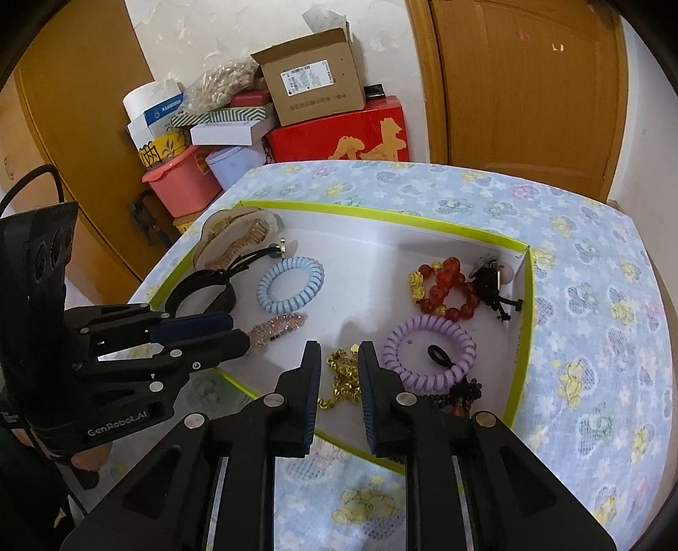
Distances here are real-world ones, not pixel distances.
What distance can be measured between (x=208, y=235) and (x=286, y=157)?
59.1 cm

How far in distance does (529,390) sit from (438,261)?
112mm

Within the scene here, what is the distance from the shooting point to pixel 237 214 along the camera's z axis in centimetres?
22.5

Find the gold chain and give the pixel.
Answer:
(341, 373)

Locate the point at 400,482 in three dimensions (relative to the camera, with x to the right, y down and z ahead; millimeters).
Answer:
(33, 104, 105)

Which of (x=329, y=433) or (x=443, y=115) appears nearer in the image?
(x=329, y=433)

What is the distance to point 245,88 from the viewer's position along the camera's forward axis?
53.4 centimetres

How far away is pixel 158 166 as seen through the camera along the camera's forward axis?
627 millimetres

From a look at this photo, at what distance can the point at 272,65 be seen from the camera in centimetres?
48.9

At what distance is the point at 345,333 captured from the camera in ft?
0.556

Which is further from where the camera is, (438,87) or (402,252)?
(438,87)

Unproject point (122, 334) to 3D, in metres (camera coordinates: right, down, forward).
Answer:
(-0.140, 0.033, 0.124)

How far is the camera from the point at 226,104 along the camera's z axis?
0.546 metres

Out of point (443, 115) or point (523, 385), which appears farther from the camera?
point (443, 115)

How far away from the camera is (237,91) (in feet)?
1.701

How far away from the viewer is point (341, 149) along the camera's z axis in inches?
26.87

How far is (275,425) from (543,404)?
0.147m

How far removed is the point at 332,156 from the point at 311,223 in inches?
22.19
